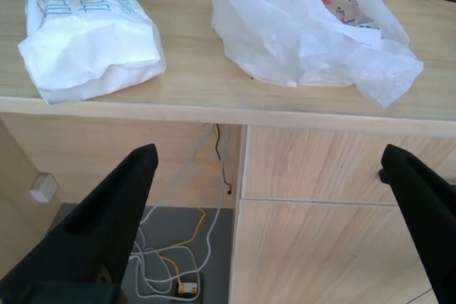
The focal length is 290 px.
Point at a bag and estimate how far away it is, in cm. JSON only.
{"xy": [312, 40], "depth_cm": 22.8}
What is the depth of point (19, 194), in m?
1.008
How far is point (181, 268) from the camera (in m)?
1.135
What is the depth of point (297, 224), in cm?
42.9
